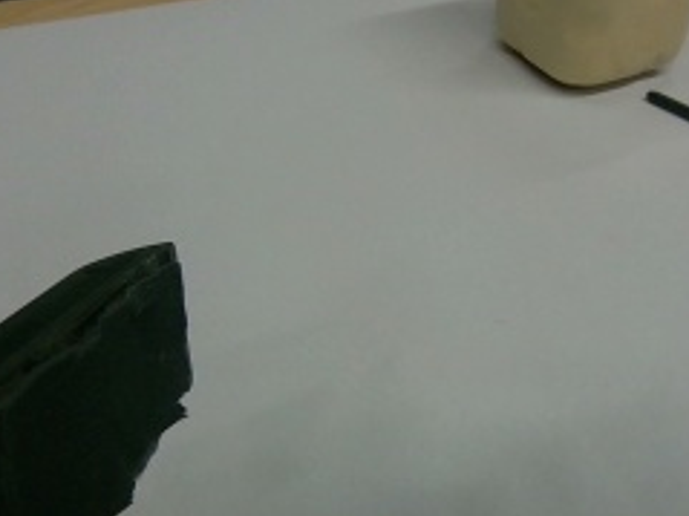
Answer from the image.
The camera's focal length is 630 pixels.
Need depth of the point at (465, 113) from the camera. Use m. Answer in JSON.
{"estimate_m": 0.295}

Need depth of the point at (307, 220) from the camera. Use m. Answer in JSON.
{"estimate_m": 0.246}

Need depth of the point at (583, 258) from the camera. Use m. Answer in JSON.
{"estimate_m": 0.223}

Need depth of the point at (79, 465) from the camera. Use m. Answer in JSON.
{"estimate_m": 0.069}

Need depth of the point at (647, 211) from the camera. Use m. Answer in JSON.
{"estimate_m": 0.239}

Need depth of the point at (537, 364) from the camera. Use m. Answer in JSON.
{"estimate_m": 0.192}

